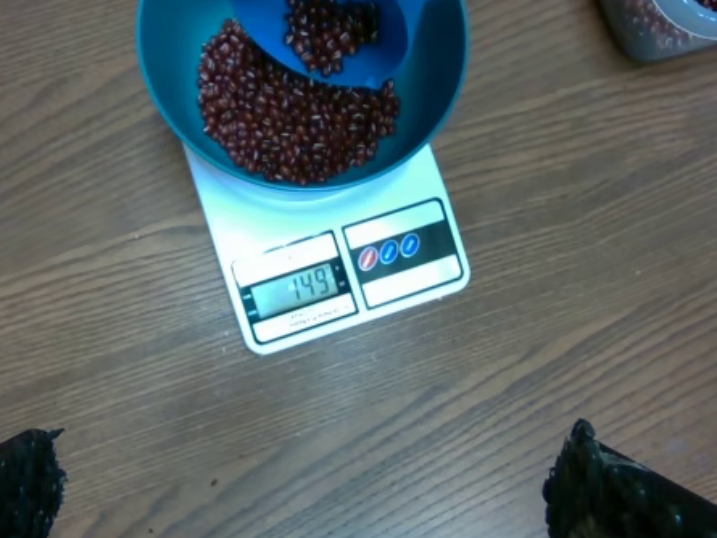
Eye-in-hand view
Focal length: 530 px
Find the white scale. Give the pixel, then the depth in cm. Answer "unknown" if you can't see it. <281, 219>, 33.1 cm
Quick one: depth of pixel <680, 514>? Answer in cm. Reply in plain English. In this image, the depth of pixel <680, 514> is roughly 7.0 cm.
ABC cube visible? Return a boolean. False
